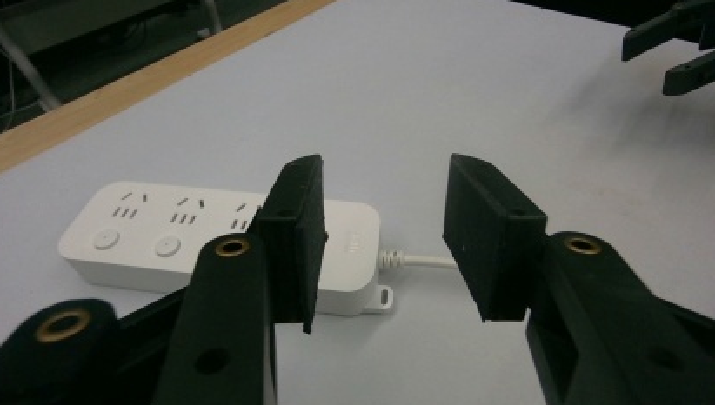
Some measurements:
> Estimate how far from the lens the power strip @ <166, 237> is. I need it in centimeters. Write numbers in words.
twenty-four centimetres
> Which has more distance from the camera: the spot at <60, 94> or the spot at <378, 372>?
the spot at <60, 94>
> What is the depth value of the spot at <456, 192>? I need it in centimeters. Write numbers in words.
eleven centimetres
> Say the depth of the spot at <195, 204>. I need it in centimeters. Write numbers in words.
twenty-six centimetres
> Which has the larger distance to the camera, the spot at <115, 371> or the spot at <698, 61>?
the spot at <698, 61>
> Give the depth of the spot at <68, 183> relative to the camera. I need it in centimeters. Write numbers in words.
thirty-two centimetres
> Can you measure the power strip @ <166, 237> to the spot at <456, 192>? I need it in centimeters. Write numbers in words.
twenty centimetres
